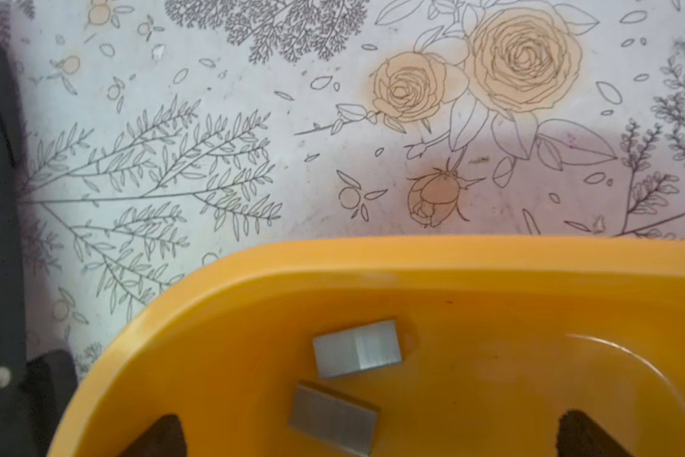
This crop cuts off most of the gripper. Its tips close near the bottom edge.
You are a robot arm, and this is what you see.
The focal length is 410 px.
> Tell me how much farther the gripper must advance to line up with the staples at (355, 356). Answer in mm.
Roughly 28 mm.
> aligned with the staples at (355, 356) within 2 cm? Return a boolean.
true
